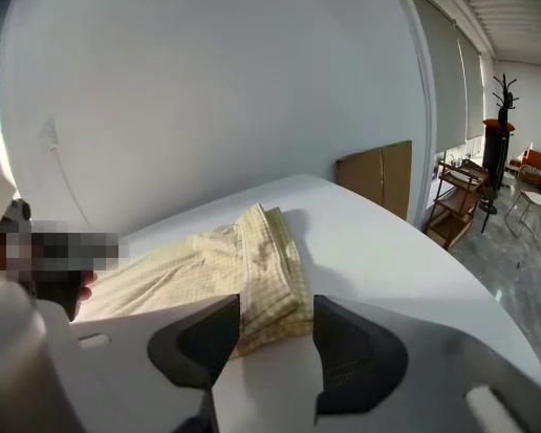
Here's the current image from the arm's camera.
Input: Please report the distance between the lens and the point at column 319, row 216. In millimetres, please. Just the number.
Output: 227
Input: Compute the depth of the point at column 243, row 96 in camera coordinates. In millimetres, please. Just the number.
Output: 438
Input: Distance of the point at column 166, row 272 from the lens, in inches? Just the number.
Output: 7.5
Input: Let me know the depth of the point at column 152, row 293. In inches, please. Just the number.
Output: 6.4
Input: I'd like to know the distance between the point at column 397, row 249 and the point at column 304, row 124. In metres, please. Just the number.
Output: 0.538
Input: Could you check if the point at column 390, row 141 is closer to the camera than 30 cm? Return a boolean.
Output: False
